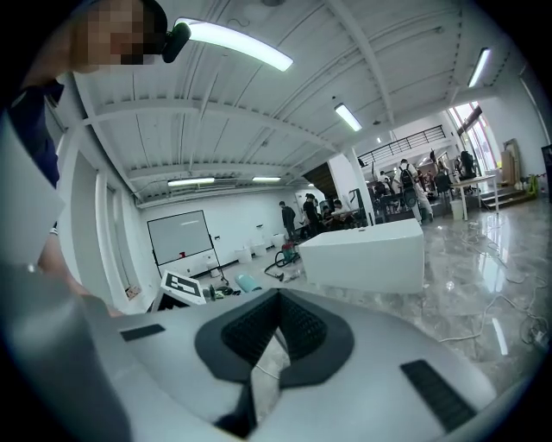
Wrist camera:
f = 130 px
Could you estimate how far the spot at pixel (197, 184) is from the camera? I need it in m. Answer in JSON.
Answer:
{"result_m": 3.43}
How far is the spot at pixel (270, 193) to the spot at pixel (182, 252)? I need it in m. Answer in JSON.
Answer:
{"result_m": 4.23}
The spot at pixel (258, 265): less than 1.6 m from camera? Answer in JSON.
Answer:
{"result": false}
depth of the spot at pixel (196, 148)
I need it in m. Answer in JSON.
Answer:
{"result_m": 2.25}
